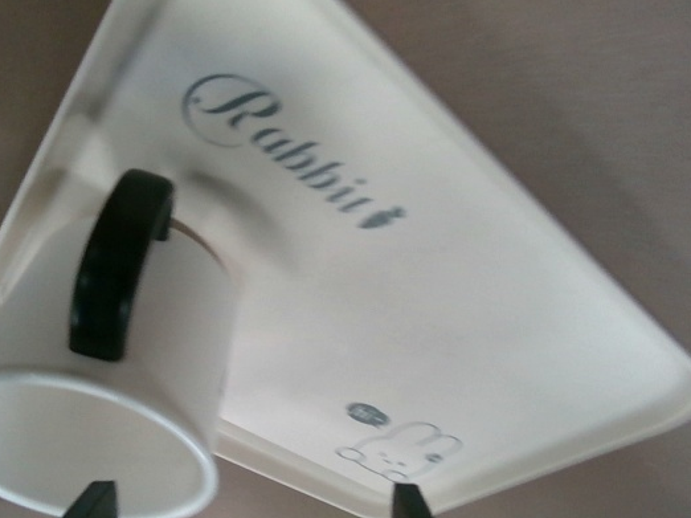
Is the cup most distant from the left or right edge of the photo?
right

Which vertical edge of the picture, right or left, is furthest from the cup?
right

